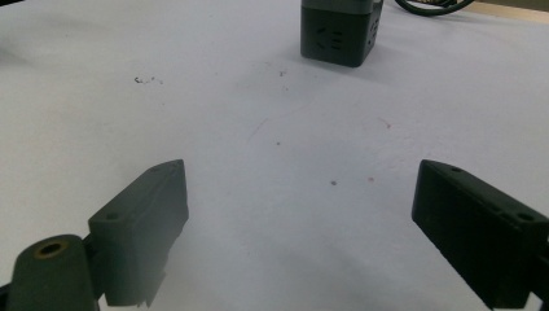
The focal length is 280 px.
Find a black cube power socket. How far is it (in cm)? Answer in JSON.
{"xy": [339, 22], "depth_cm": 22.5}
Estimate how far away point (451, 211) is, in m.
0.079
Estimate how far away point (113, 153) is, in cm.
19.0
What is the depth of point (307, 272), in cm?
12.8
